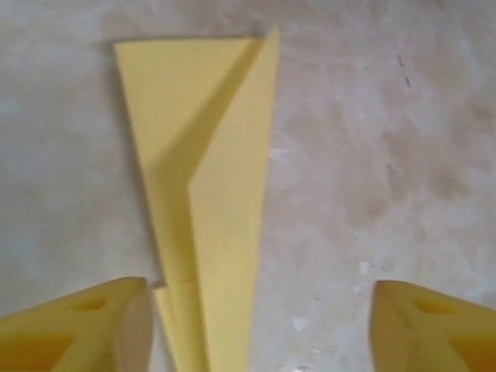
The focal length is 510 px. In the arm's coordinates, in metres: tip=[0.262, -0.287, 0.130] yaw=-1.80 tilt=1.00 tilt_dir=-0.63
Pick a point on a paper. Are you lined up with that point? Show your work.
Paper: at (201, 95)
Going straight down, the gripper lands at: (95, 327)
Error right in the image ≈ 0.032 m
Error up in the image ≈ 0.099 m
Image right, in the arm's axes = (cos(yaw), sin(yaw)) = (cos(-1.80), sin(-1.80)) = (-0.227, -0.974)
Image up, in the arm's axes = (-sin(yaw), cos(yaw)) = (0.974, -0.227)
Move = error right × image right + error up × image up = 0.032 × (-0.227, -0.974) + 0.099 × (0.974, -0.227) = (0.089, -0.054) m
Goal = tip + move = (0.262, -0.287) + (0.089, -0.054) = (0.351, -0.341) m
Distance to move = √(0.089² + (-0.054)²) = 0.104 m
Lined up (within 0.02 m)? 0.104 ≥ 0.02, so no
